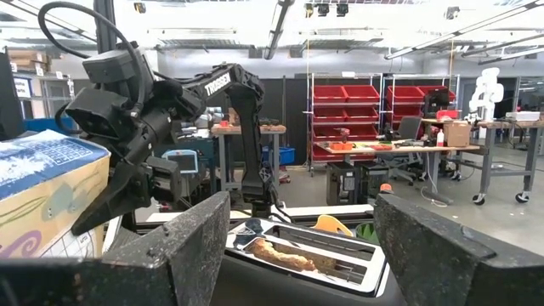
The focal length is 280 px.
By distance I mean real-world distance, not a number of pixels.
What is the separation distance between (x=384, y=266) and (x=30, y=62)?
3.827 metres

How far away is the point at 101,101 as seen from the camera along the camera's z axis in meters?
0.280

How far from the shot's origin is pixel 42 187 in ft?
0.659

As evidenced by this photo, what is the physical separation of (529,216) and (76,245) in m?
3.480

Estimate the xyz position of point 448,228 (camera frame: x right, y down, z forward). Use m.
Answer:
(0.046, 0.019, 0.070)

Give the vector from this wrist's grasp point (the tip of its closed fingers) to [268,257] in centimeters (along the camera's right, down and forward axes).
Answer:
(-1.5, 8.7, 17.4)

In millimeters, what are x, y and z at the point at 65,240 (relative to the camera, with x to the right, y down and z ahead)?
(-173, 71, 227)

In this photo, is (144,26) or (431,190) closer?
(431,190)

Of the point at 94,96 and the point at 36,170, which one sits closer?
the point at 36,170

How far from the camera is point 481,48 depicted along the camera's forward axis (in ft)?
14.389

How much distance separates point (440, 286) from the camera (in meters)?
0.068

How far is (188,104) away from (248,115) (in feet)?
0.915

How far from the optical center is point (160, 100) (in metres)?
0.364

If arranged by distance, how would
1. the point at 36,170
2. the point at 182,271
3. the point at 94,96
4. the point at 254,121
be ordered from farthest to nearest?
the point at 254,121 → the point at 94,96 → the point at 36,170 → the point at 182,271

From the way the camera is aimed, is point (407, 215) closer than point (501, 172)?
Yes

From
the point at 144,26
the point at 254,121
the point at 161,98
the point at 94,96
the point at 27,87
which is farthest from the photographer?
the point at 144,26

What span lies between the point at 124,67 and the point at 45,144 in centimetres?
11.4

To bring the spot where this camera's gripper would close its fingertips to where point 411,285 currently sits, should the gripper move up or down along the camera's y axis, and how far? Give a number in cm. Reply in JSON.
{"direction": "down", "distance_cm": 1.9}

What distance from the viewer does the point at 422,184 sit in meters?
3.377

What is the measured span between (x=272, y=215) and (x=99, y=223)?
1.672ft

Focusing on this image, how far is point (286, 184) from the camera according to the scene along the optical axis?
3553 millimetres

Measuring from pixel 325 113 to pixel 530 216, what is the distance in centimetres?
226.0

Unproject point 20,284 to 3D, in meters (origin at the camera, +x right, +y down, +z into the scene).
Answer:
(-0.032, 0.016, 0.035)

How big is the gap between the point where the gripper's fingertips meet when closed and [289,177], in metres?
3.664

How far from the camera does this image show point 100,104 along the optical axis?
27.7 centimetres

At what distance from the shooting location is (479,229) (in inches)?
90.68

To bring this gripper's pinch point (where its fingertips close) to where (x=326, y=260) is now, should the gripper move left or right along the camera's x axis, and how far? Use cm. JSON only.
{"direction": "right", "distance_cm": 4.5}
